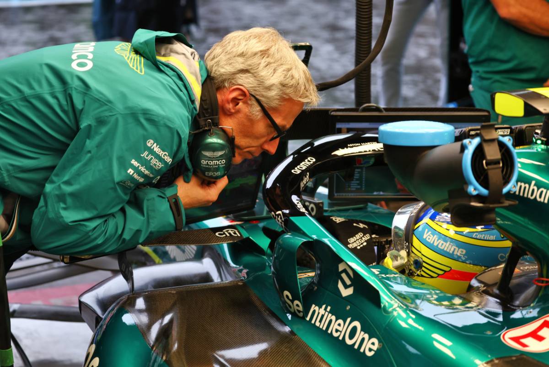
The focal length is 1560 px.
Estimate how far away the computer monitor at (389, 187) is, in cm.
351.1
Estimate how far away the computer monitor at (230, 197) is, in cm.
352.3
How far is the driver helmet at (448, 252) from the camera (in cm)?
307.2
